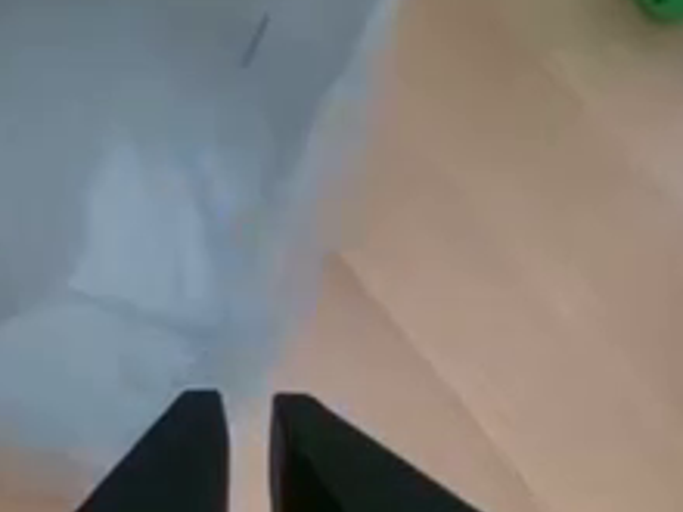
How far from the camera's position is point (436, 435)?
0.857ft

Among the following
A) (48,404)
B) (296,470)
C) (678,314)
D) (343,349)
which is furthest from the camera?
(678,314)

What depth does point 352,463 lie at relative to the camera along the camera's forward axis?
86 mm

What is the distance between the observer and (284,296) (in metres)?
0.26

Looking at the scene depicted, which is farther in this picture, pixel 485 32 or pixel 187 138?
pixel 485 32

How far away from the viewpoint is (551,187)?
0.30 metres

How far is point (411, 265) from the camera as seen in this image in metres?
0.28

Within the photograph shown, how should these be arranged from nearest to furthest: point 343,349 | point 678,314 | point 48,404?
1. point 48,404
2. point 343,349
3. point 678,314

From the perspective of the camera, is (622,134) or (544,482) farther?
(622,134)

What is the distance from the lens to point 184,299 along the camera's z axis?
256mm

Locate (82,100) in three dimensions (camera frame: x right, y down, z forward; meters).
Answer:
(-0.070, -0.042, 0.267)

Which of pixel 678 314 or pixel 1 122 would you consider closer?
pixel 1 122

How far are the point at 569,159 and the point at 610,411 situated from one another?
0.07 meters

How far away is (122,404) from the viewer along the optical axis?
0.24 metres

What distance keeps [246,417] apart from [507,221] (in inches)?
3.68

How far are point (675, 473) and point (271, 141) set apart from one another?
5.34 inches

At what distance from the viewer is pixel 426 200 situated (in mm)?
286

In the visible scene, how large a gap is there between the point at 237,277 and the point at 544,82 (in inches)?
4.50

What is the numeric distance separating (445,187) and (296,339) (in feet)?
0.21

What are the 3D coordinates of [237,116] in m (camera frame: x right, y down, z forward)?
(-0.029, -0.038, 0.276)

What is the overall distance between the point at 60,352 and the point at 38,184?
4.5cm

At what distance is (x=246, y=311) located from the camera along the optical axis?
259mm

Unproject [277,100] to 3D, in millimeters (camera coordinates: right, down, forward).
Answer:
(-18, -43, 280)
